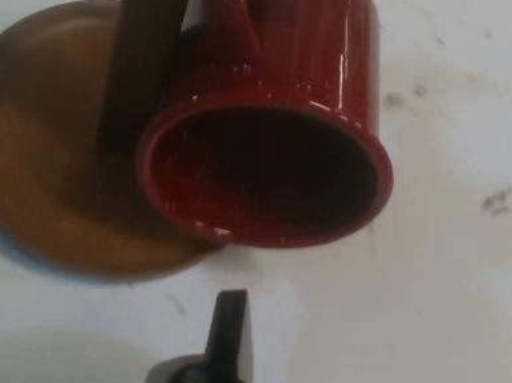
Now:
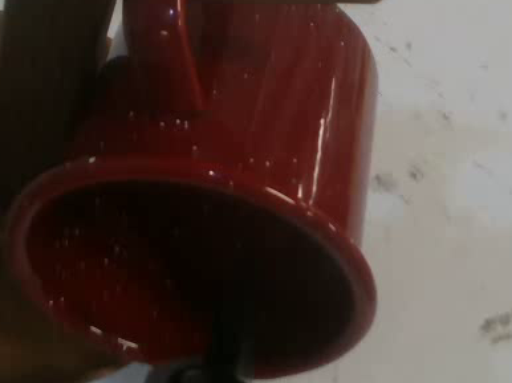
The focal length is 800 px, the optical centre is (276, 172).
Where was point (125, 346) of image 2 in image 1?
[219, 233]
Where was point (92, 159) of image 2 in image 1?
[195, 97]
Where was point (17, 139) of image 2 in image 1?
[128, 93]
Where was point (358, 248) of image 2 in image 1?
[377, 137]
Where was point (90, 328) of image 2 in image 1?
[195, 222]
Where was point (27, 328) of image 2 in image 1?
[144, 231]
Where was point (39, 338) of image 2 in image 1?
[153, 238]
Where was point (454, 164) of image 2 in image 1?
[451, 80]
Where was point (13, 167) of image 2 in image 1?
[124, 114]
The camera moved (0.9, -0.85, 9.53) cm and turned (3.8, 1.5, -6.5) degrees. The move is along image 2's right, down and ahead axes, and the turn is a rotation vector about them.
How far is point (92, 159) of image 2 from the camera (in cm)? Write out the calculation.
In image 1: (195, 97)
Lens distortion: small
Without the rotation = (195, 97) rotated by (-3.8, -1.5, 6.5) degrees = (180, 140)
Disparity in x = 180 - 92 = 88 px
Pixels from centre = 180 - 276 = -96 px
Depth = (focal length * move right - pixels from centre * move ahead) / disparity = (800 * 0.9 - (-96) * 9.53) / 88 = (720 - (-914.88)) / 88 = 1634.88 / 88 = 18.6 cm
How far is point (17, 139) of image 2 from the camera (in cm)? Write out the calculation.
In image 1: (128, 93)
Lens distortion: small
Without the rotation = (128, 93) rotated by (-3.8, -1.5, 6.5) degrees = (114, 129)
Disparity in x = 114 - 17 = 97 px
Pixels from centre = 114 - 276 = -162 px
Depth = (focal length * move right - pixels from centre * move ahead) / disparity = (800 * 0.9 - (-162) * 9.53) / 97 = (720 - (-1543.86)) / 97 = 2263.86 / 97 = 23.3 cm
